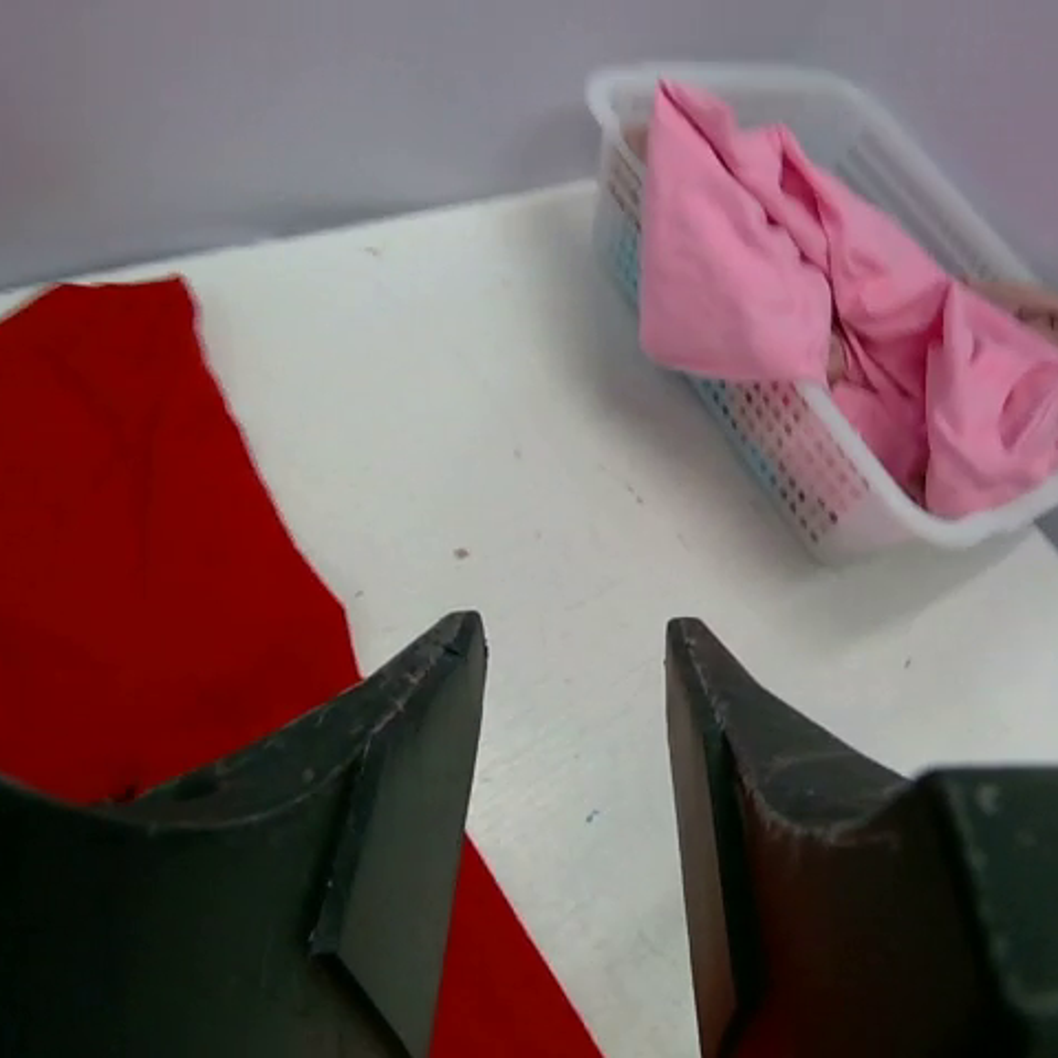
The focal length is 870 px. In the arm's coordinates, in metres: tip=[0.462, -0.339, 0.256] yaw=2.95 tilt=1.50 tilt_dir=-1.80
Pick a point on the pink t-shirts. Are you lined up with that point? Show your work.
Pink t-shirts: pixel (796, 263)
Spot straight below the gripper: (357, 904)
Error right in the image ≈ 0.171 m
Error up in the image ≈ 0.328 m
Image right, in the arm's axes = (cos(yaw), sin(yaw)) = (cos(2.95), sin(2.95)) = (-0.982, 0.190)
Image up, in the arm's axes = (-sin(yaw), cos(yaw)) = (-0.190, -0.982)
Move = error right × image right + error up × image up = 0.171 × (-0.982, 0.190) + 0.328 × (-0.190, -0.982) = (-0.230, -0.290) m
Target = tip + move = (0.462, -0.339) + (-0.230, -0.290) = (0.232, -0.629) m
Length of the move = √((-0.230)² + (-0.290)²) = 0.370 m
Lined up (within 0.02 m)? 0.370 ≥ 0.02, so no
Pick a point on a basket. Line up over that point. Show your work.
Basket: pixel (862, 519)
Spot straight below the gripper: (357, 904)
Error right in the image ≈ 0.217 m
Error up in the image ≈ 0.193 m
Image right, in the arm's axes = (cos(yaw), sin(yaw)) = (cos(2.95), sin(2.95)) = (-0.982, 0.190)
Image up, in the arm's axes = (-sin(yaw), cos(yaw)) = (-0.190, -0.982)
Move = error right × image right + error up × image up = 0.217 × (-0.982, 0.190) + 0.193 × (-0.190, -0.982) = (-0.250, -0.148) m
Target = tip + move = (0.462, -0.339) + (-0.250, -0.148) = (0.212, -0.487) m
Length of the move = √((-0.250)² + (-0.148)²) = 0.291 m
Already lined up (within 0.02 m)? 0.291 ≥ 0.02, so no
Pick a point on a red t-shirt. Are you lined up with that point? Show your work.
Red t-shirt: pixel (71, 530)
Spot straight below the gripper: (357, 904)
Error right in the image ≈ -0.140 m
Error up in the image ≈ 0.134 m
Image right, in the arm's axes = (cos(yaw), sin(yaw)) = (cos(2.95), sin(2.95)) = (-0.982, 0.190)
Image up, in the arm's axes = (-sin(yaw), cos(yaw)) = (-0.190, -0.982)
Move = error right × image right + error up × image up = -0.140 × (-0.982, 0.190) + 0.134 × (-0.190, -0.982) = (0.112, -0.158) m
Target = tip + move = (0.462, -0.339) + (0.112, -0.158) = (0.574, -0.497) m
Length of the move = √(0.112² + (-0.158)²) = 0.194 m
Lined up (within 0.02 m)? 0.194 ≥ 0.02, so no
